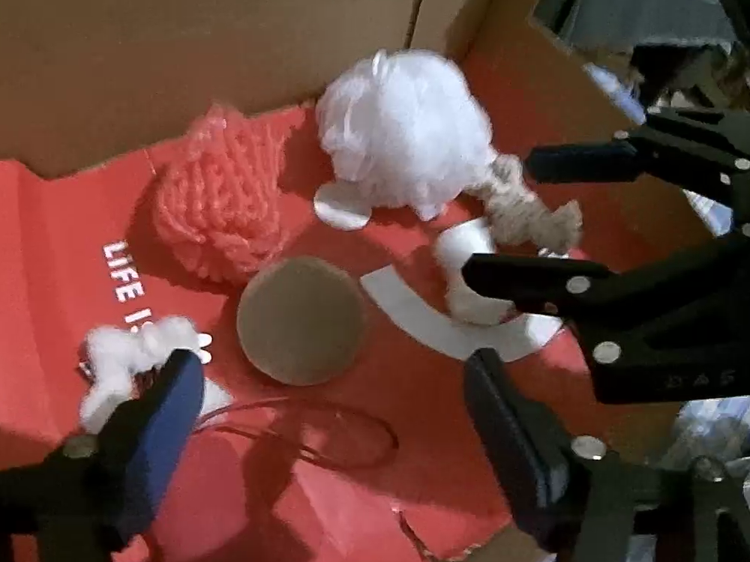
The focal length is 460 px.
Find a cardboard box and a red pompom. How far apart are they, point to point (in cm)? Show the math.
Cardboard box: at (67, 50), depth: about 17.1 cm
Red pompom: at (217, 209), depth: about 18.0 cm
Difference in the image plane: about 10.5 cm
Depth difference = 18.0 - 17.1 = 0.9 cm
Straight-line distance = sqrt(difference in the image plane^2 + depth difference^2) = sqrt(10.5^2 + 0.9^2) = 10.5 cm
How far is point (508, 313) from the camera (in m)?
0.228
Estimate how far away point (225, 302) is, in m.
0.206
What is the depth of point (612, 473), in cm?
6.4
